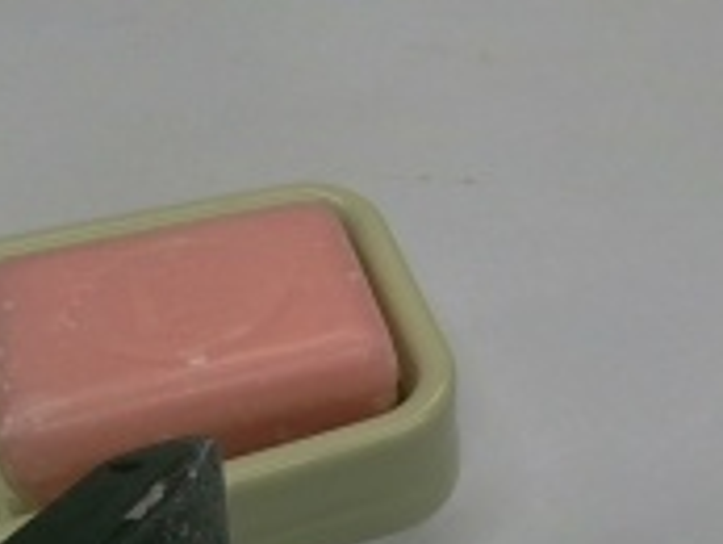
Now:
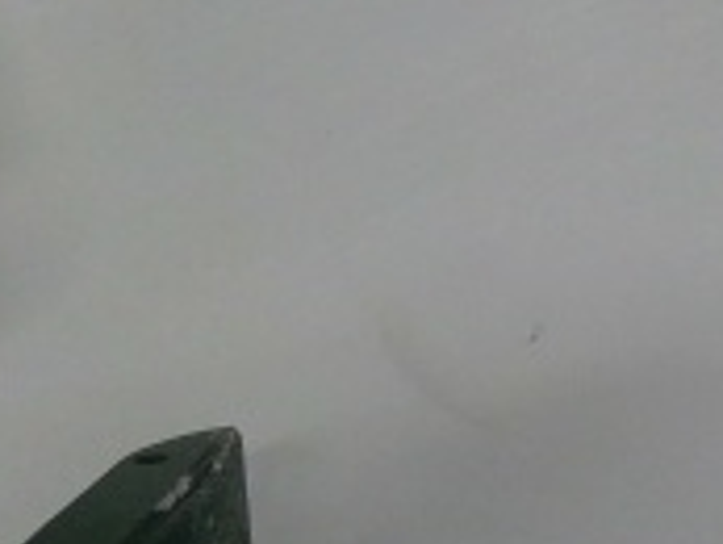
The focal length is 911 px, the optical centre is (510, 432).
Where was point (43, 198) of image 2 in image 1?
[496, 453]
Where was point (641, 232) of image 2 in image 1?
out of view
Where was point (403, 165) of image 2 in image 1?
[711, 449]
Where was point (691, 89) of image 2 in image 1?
out of view
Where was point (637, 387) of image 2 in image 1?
out of view
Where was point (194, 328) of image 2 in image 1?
out of view
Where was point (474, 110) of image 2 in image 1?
out of view
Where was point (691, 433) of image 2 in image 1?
out of view
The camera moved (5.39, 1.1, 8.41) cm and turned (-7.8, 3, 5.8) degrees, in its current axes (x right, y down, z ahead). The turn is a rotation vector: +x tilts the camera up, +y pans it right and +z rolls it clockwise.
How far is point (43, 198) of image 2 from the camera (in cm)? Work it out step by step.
Match in image 1: (496, 453)
Lens distortion: small
Corrected for the turn = (496, 453) rotated by (7.8, -3, -5.8) degrees = (444, 332)
Disparity in x = 444 − 43 = 401 px
Pixels from centre = 444 − 510 = -66 px
Depth = (focal length × move right − pixels from centre × move ahead) ÷ disparity = (911 × 5.39 − (-66) × 8.41) ÷ 401 = (4910.29 − (-555.06)) ÷ 401 = 5465.35 ÷ 401 = 13.6 cm
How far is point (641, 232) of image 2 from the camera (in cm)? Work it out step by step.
Match in image 1: out of view, so can't triangulate
Depth by eye ≈ 14.0 cm
